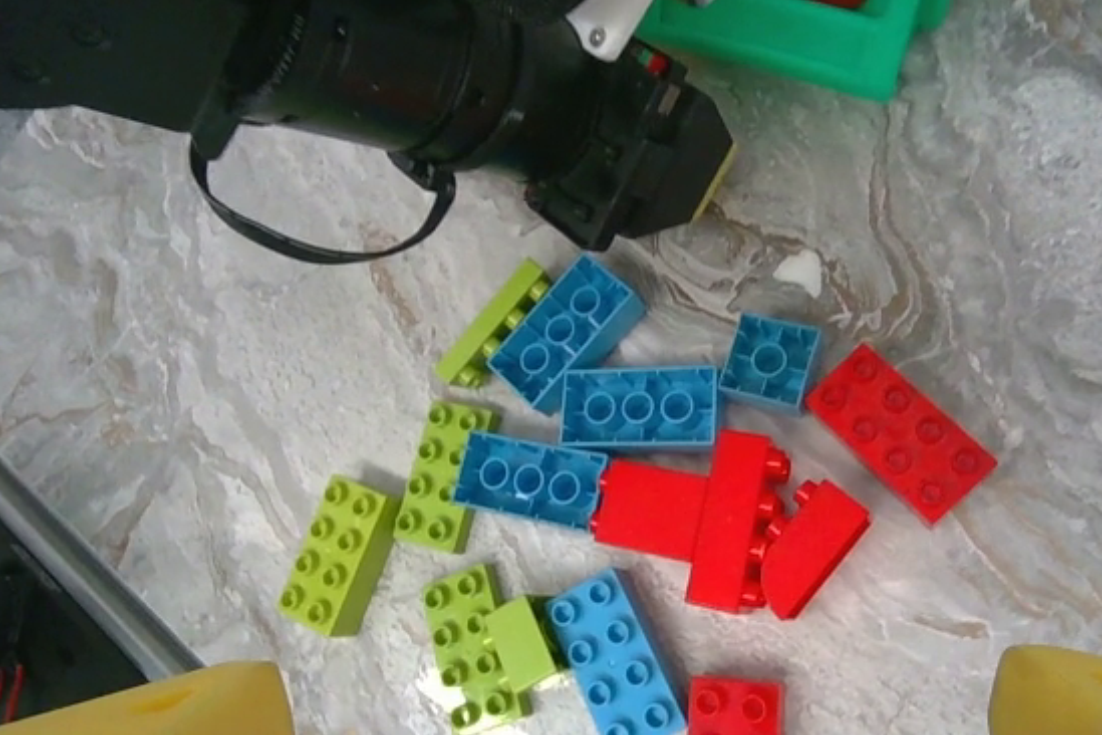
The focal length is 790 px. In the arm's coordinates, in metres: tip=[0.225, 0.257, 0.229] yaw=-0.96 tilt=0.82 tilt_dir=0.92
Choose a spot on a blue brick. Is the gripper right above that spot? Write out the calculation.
Blue brick: pixel (599, 623)
Spot straight below the gripper: (821, 670)
Gap right in the image ≈ -0.079 m
Gap up in the image ≈ 0.018 m
Image right, in the arm's axes = (cos(yaw), sin(yaw)) = (cos(-0.96), sin(-0.96)) = (0.574, -0.819)
Image up, in the arm's axes = (-sin(yaw), cos(yaw)) = (0.819, 0.574)
Move = gap right · image right + gap up · image up = -0.079 · (0.574, -0.819) + 0.018 · (0.819, 0.574) = (-0.031, 0.075) m
New position = tip + move = (0.225, 0.257) + (-0.031, 0.075) = (0.194, 0.332) m
Distance to move = √((-0.031)² + 0.075²) = 0.081 m
Lined up (within 0.02 m)? 0.081 ≥ 0.02, so no
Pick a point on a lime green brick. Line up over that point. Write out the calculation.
Lime green brick: pixel (340, 563)
Spot straight below the gripper: (821, 670)
Gap right in the image ≈ -0.197 m
Gap up in the image ≈ 0.046 m
Image right, in the arm's axes = (cos(yaw), sin(yaw)) = (cos(-0.96), sin(-0.96)) = (0.574, -0.819)
Image up, in the arm's axes = (-sin(yaw), cos(yaw)) = (0.819, 0.574)
Move = gap right · image right + gap up · image up = -0.197 · (0.574, -0.819) + 0.046 · (0.819, 0.574) = (-0.075, 0.188) m
New position = tip + move = (0.225, 0.257) + (-0.075, 0.188) = (0.150, 0.445) m
Distance to move = √((-0.075)² + 0.188²) = 0.202 m
Lined up already (within 0.02 m)? 0.202 ≥ 0.02, so no
